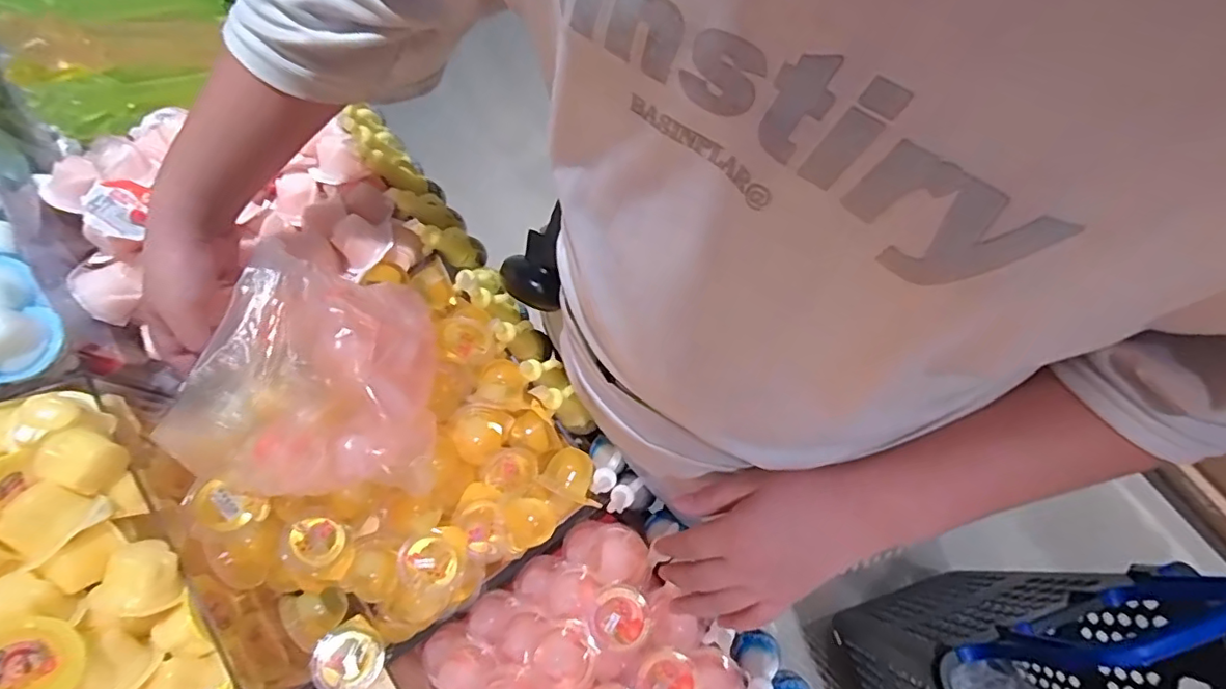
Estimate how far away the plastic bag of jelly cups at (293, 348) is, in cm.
45.7
